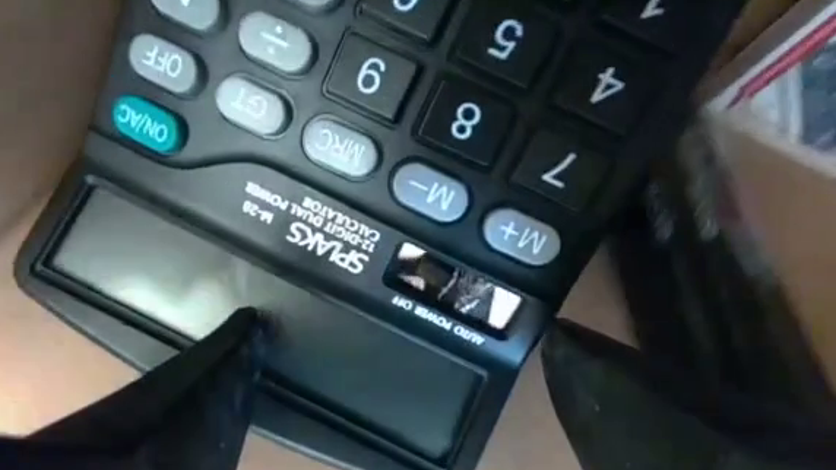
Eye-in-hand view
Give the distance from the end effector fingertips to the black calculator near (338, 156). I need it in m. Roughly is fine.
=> ~0.04 m.
